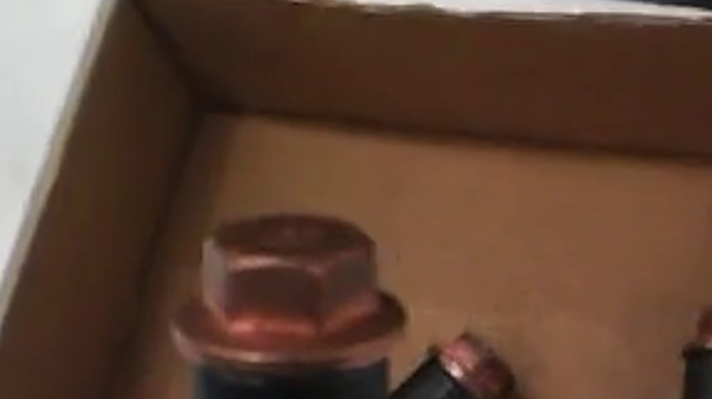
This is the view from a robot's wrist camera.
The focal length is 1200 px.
Query: To slide the cardboard box at (565, 183) toward the centre of the photo, which side of it should you push on, right or left?
Options: right | left
Result: right
Query: Measuring x from the photo's centre, increasing to the left, is the cardboard box at (565, 183)'s horizontal error positive or negative?
Options: positive | negative
Result: negative
